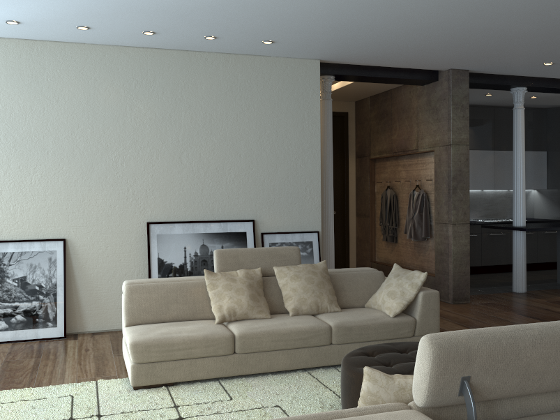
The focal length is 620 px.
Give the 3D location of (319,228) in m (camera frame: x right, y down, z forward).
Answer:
(0.47, 0.22, 7.26)

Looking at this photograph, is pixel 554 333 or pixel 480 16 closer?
pixel 554 333

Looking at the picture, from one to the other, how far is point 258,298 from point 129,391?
1268mm

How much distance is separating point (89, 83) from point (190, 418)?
391 cm

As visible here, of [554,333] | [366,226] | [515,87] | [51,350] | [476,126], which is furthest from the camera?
[476,126]

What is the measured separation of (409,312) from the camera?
532 centimetres

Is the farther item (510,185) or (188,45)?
(510,185)

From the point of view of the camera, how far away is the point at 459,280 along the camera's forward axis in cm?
785

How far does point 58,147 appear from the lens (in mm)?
6386

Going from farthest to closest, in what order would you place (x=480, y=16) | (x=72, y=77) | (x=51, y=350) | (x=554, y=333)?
1. (x=72, y=77)
2. (x=51, y=350)
3. (x=480, y=16)
4. (x=554, y=333)

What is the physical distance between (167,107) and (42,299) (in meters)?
2.35

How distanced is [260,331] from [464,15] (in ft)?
10.7

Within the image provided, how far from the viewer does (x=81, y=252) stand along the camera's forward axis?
6.48m

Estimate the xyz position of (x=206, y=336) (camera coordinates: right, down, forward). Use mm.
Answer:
(-545, 945, 4655)

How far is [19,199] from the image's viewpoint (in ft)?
20.6

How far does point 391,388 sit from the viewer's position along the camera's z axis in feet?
7.29

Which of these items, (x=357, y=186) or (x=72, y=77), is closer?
(x=72, y=77)

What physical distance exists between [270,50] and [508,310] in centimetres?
414

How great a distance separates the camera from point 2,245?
20.4 feet

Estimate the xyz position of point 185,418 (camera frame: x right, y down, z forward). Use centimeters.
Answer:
(-59, 131, 394)

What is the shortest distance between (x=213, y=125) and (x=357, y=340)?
3040mm

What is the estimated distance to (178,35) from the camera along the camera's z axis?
20.0 ft

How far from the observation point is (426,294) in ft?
17.1
